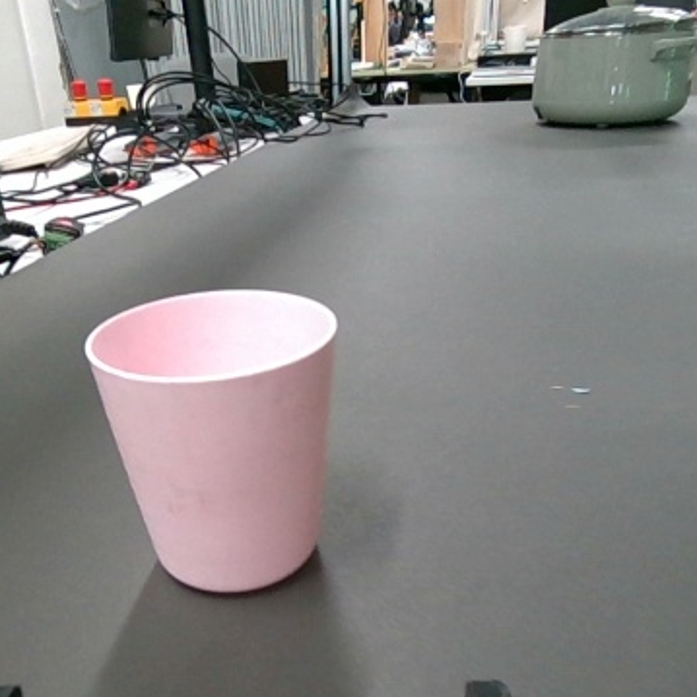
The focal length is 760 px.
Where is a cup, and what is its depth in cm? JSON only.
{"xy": [216, 435], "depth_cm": 21.1}
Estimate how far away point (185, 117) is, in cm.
134.6
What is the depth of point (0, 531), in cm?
28.9
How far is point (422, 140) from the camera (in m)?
1.182
